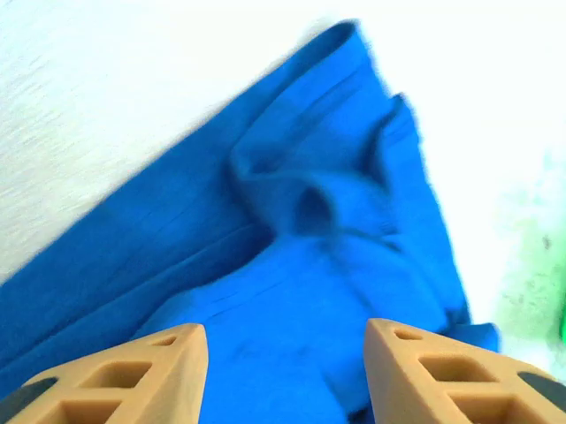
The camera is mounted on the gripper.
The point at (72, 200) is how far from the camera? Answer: 9.1 cm from the camera.
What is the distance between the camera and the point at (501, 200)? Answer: About 26.8 cm.
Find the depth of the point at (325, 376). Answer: Maybe 17.2 cm.
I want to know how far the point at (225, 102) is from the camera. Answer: Estimated at 11.4 cm.
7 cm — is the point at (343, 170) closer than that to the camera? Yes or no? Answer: No.
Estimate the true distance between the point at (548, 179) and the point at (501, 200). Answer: Approximately 10.9 cm.
